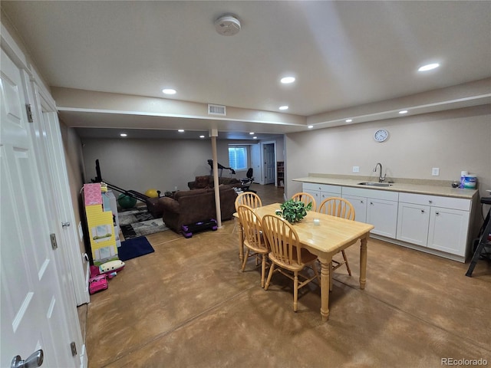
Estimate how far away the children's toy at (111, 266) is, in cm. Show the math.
Edge pixels: (98, 269), (124, 264)
True span ≈ 35.5 cm
Span in pixels = √((124 − 98)² + (269 − 264)²) = 26 px
Focal length ≈ 210 px
Depth = focal length × true span / span in pixels = 210 × 35.5 / 26 = 286.7 cm
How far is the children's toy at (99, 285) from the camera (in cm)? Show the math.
Edge pixels: (88, 288), (108, 281)
True span ≈ 24.8 cm
Span in pixels = √((108 − 88)² + (288 − 281)²) = 21 px
Depth = focal length × true span / span in pixels = 210 × 24.8 / 21 = 248.0 cm
